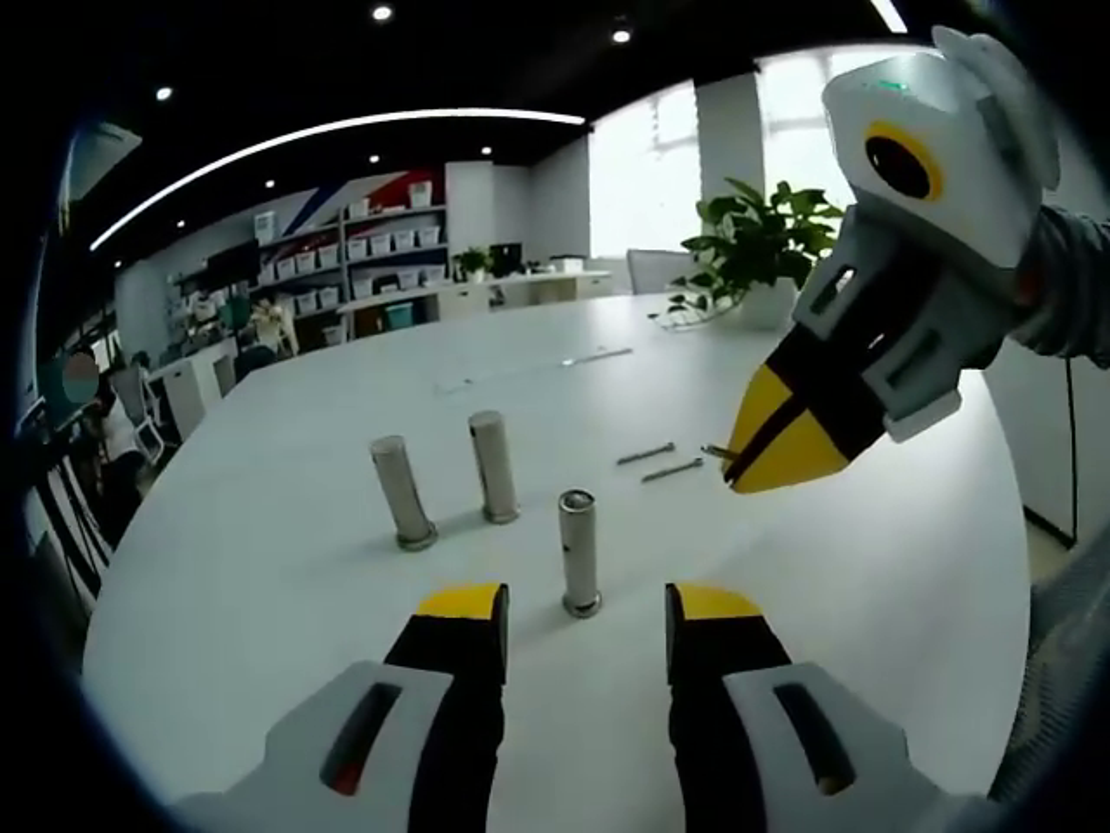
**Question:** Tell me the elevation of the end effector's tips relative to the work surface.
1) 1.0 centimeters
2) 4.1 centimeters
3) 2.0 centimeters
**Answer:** 2

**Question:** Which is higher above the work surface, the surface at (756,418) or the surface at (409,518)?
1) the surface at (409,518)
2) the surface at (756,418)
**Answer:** 2

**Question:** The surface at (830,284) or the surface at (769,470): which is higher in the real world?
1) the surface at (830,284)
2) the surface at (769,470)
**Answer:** 1

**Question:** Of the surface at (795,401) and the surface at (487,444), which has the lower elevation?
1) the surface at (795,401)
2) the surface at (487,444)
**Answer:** 2

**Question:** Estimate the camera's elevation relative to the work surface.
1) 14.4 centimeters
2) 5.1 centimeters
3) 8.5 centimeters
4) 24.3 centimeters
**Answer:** 1

